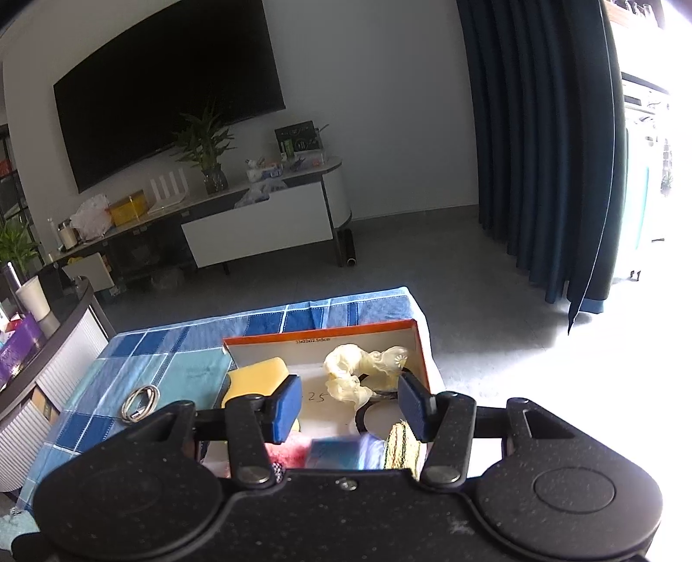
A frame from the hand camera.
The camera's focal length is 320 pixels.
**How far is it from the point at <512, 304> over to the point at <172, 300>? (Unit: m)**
1.481 meters

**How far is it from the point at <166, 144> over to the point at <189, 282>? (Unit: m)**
0.734 meters

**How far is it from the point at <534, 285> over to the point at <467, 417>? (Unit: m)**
1.128 meters

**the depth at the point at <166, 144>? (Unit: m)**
1.332 meters

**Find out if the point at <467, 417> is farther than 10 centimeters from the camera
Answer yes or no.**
No

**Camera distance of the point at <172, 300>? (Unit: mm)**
1443 millimeters

